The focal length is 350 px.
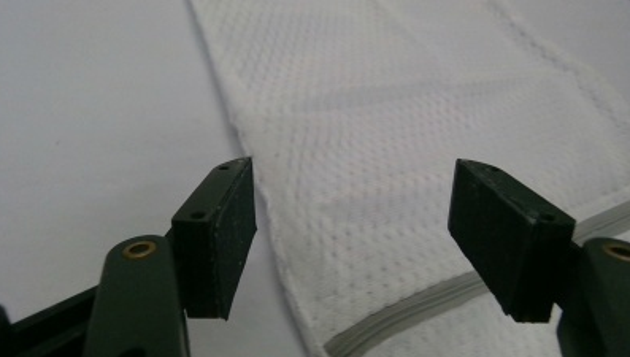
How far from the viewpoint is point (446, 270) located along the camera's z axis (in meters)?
0.157

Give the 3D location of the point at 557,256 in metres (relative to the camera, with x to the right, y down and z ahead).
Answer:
(0.050, 0.016, 0.070)

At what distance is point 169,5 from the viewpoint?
216mm

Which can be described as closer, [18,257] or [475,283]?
[18,257]

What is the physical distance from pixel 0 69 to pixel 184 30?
9.0 centimetres

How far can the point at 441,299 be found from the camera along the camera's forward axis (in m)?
0.150

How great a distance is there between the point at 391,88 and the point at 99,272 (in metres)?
0.182

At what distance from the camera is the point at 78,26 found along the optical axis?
19.1 centimetres

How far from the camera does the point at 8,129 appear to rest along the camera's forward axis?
0.488 feet

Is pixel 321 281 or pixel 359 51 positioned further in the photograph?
pixel 359 51

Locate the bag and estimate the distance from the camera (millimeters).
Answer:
(395, 130), 198 millimeters

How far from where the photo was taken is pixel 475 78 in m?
0.245

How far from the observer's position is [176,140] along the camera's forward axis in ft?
0.536

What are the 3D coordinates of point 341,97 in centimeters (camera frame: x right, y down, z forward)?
(1.6, -4.8, 20.2)

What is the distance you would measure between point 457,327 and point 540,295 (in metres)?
0.083

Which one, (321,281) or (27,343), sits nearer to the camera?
(27,343)

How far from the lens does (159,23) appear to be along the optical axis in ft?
0.672

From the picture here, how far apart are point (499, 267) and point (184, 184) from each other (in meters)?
0.125
